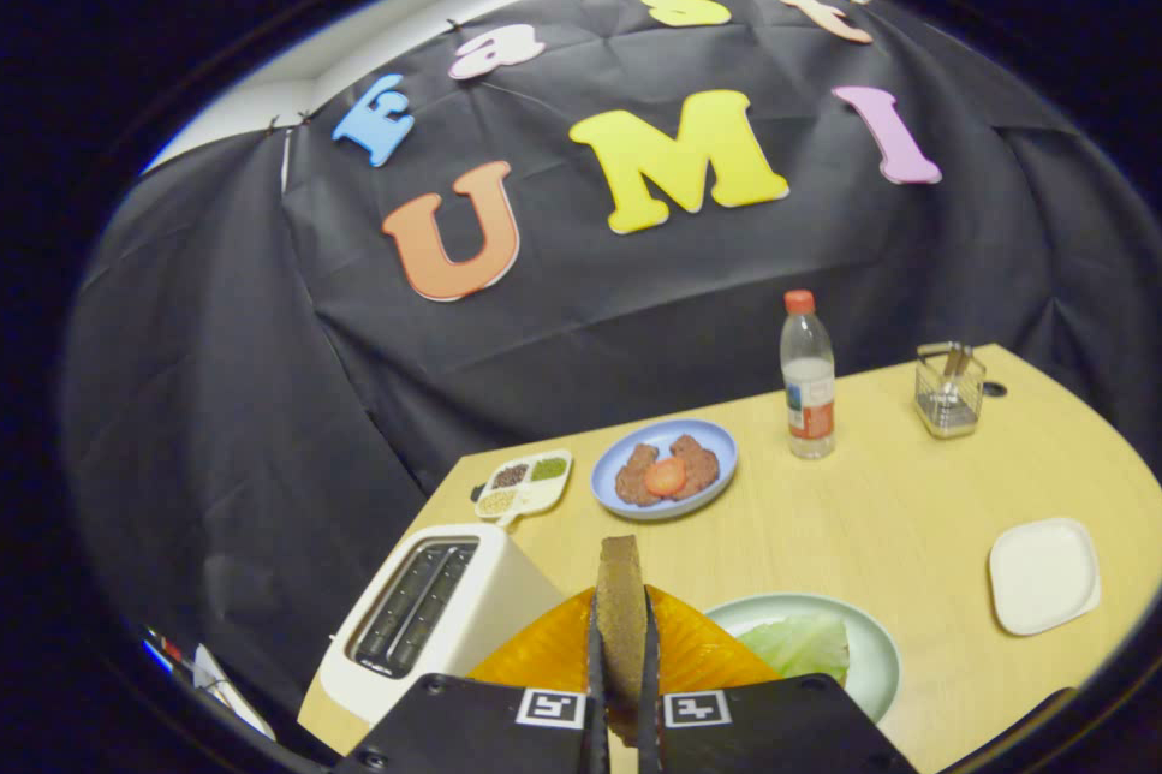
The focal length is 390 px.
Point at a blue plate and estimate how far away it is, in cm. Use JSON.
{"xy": [663, 432], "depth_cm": 62.7}
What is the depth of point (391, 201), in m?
0.639
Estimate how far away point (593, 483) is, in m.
0.546
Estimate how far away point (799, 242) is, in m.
0.629
